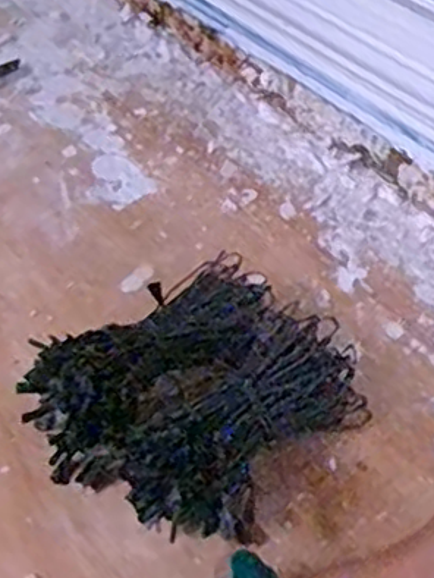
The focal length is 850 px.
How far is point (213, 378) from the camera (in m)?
0.470
